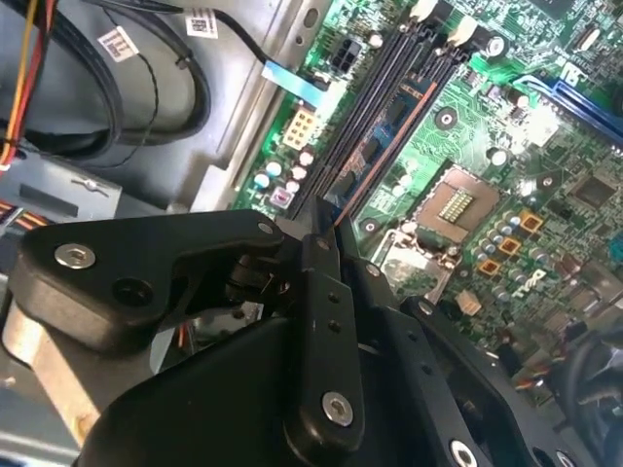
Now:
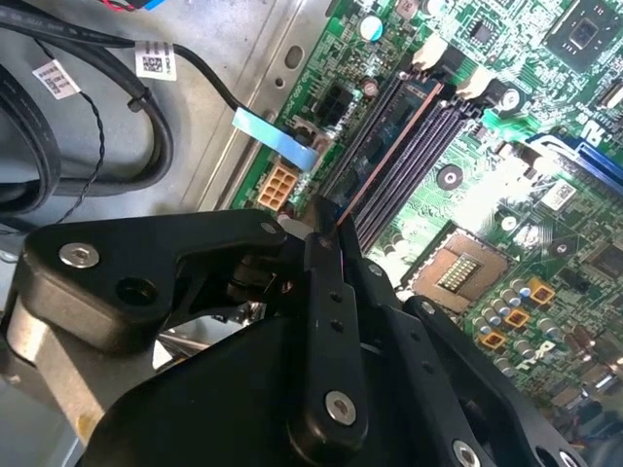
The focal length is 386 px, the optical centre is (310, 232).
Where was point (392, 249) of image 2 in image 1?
[398, 184]
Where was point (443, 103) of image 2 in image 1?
[437, 51]
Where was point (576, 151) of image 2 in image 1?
[554, 89]
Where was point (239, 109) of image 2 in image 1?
[268, 62]
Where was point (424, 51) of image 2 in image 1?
[419, 5]
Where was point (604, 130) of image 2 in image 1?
[580, 71]
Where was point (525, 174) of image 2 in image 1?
[511, 113]
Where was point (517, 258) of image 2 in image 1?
[508, 191]
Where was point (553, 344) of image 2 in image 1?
[544, 273]
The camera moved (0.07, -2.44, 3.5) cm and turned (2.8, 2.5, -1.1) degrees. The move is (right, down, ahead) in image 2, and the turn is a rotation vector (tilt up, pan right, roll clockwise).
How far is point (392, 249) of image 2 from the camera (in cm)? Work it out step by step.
Match in image 1: (398, 184)
Lens distortion: small
With the camera's turn undone = (398, 184) rotated by (-2.8, -2.5, 1.1) degrees = (381, 205)
Disparity in y = 205 - 249 = -44 px
Pixels from centre = 205 - 232 = -27 px
Depth = (focal length * move down - pixels from centre * move ahead) / disparity = (386 * (-2.44) - (-27) * 3.5) / (-44) = (-941.84 - (-94.5)) / (-44) = -847.34 / (-44) = 19.3 cm
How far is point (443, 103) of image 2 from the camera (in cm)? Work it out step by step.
Match in image 1: (437, 51)
Lens distortion: small
With the camera's turn undone = (437, 51) rotated by (-2.8, -2.5, 1.1) degrees = (419, 78)
Disparity in y = 78 - 103 = -25 px
Pixels from centre = 78 - 232 = -154 px
Depth = (focal length * move down - pixels from centre * move ahead) / disparity = (386 * (-2.44) - (-154) * 3.5) / (-25) = (-941.84 - (-539)) / (-25) = -402.84 / (-25) = 16.1 cm
